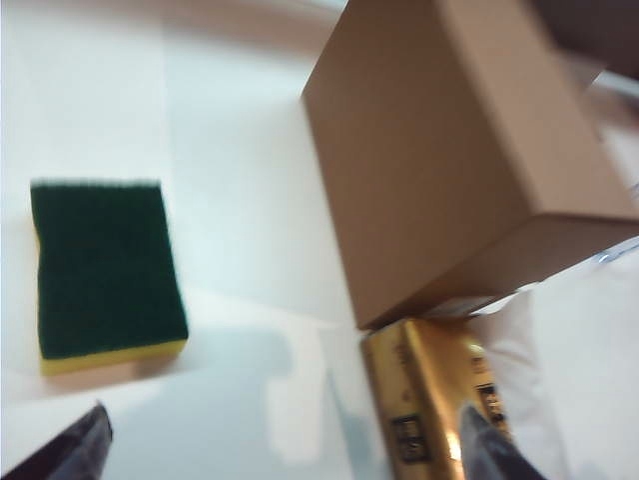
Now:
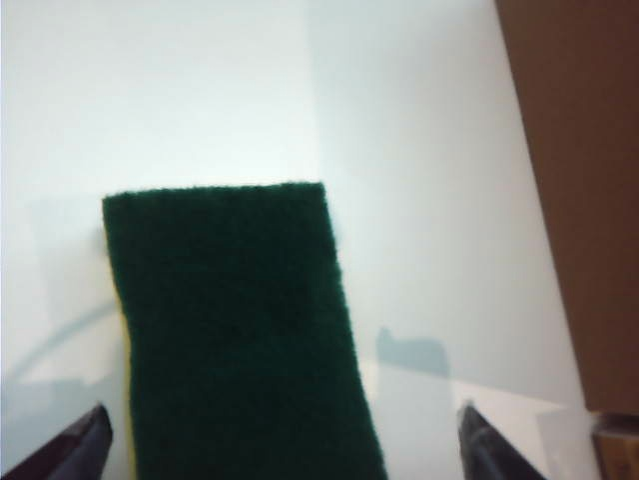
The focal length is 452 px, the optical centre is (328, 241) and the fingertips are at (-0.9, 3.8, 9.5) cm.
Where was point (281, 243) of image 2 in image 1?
[132, 212]
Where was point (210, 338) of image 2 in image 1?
[87, 252]
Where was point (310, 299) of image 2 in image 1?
[147, 240]
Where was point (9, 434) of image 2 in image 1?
out of view
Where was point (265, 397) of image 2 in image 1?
[116, 281]
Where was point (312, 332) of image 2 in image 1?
[147, 255]
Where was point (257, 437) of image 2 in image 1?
[110, 299]
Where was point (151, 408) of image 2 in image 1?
[53, 280]
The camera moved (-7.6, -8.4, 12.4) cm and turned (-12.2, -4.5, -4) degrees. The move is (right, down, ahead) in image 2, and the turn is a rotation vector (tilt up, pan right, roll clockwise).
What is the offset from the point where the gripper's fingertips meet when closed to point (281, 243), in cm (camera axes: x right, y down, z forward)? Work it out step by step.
Same point in image 1: (132, 212)
Lens distortion: small
With the camera's turn undone = (132, 212) rotated by (12.2, 4.5, 4) degrees = (172, 102)
Shift in y = 102 - 243 = -141 px
Pixels from centre = 102 - 241 = -139 px
Depth = (focal length · move down - pixels from centre · move ahead) / shift = (452 · (-8.4) - (-139) · 12.4) / (-141) = (-3796.8 - (-1723.6)) / (-141) = -2073.2 / (-141) = 14.7 cm
Right of the camera = (x - centre x) · depth / focal length = (281 - 328) · 14.7 / 452 = -1.5 cm
Down from the camera = (y - centre y) · depth / focal length = (243 - 241) · 14.7 / 452 = 0.1 cm
From the fingertips = (right, down, depth) - fingertips = (-1.5, 0.1, 14.7) - (-0.9, 3.8, 9.5) = (-0.6, -3.7, 5.2) cm
Would the fingertips close on that exact spot? no
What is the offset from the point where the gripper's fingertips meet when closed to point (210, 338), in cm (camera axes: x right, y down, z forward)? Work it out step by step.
Same point in image 1: (87, 252)
Lens distortion: small
With the camera's turn undone = (87, 252) rotated by (12.2, 4.5, 4) degrees = (130, 141)
Shift in y = 141 - 338 = -197 px
Pixels from centre = 141 - 241 = -100 px
Depth = (focal length · move down - pixels from centre · move ahead) / shift = (452 · (-8.4) - (-100) · 12.4) / (-197) = (-3796.8 - (-1240)) / (-197) = -2556.8 / (-197) = 13.0 cm
Right of the camera = (x - centre x) · depth / focal length = (210 - 328) · 13.0 / 452 = -3.4 cm
Down from the camera = (y - centre y) · depth / focal length = (338 - 241) · 13.0 / 452 = 2.8 cm
From the fingertips = (right, down, depth) - fingertips = (-3.4, 2.8, 13.0) - (-0.9, 3.8, 9.5) = (-2.5, -1.0, 3.5) cm
Would the fingertips close on that exact spot? no
